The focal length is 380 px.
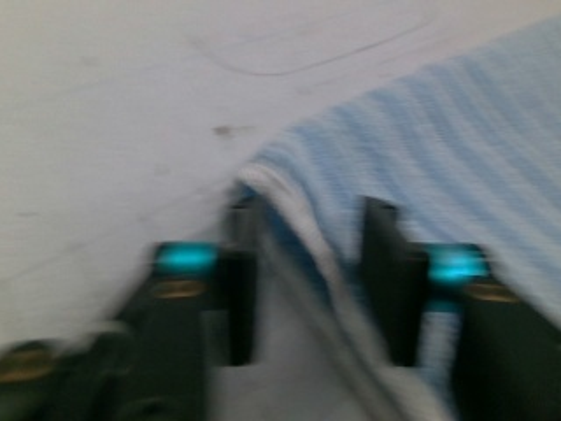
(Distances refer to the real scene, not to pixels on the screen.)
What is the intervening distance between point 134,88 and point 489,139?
0.489ft

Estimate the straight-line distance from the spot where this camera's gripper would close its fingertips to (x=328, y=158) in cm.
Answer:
3.1

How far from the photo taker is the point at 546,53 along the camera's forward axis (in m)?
0.22

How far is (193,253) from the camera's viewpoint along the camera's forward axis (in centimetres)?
7.3

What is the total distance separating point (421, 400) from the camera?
3.33 inches

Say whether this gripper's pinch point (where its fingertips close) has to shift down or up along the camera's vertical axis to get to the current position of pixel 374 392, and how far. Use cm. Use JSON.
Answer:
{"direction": "down", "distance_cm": 4.0}

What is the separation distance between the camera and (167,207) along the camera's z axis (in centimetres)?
11.7

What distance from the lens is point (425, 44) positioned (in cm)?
20.0

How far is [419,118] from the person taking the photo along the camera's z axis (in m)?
0.17

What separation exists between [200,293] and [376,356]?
0.182 feet

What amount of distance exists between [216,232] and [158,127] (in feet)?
0.15

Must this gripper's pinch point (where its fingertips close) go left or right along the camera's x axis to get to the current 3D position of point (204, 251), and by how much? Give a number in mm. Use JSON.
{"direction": "left", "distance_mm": 22}

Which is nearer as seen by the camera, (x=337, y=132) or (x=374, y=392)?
(x=374, y=392)

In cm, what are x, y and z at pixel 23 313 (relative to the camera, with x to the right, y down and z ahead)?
(-6.4, 2.6, 9.3)

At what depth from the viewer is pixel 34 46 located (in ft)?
0.46

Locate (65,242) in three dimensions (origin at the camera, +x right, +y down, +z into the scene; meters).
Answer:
(-0.060, 0.009, 0.104)

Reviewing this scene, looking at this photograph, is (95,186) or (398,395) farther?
(95,186)

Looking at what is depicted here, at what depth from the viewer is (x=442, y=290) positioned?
0.237 feet

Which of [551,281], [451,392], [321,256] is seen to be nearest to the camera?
[451,392]

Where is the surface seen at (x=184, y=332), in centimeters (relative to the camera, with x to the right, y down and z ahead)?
(-1.4, 1.8, 5.5)

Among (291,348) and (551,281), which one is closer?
(291,348)

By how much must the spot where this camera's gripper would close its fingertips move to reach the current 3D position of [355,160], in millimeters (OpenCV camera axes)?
(20, -26, 26)

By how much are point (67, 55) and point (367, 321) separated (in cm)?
14.1

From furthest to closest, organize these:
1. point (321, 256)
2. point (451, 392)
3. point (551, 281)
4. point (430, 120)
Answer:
1. point (430, 120)
2. point (551, 281)
3. point (321, 256)
4. point (451, 392)

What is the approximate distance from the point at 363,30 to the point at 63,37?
0.450 ft

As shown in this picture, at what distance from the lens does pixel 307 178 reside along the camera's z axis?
0.384 ft
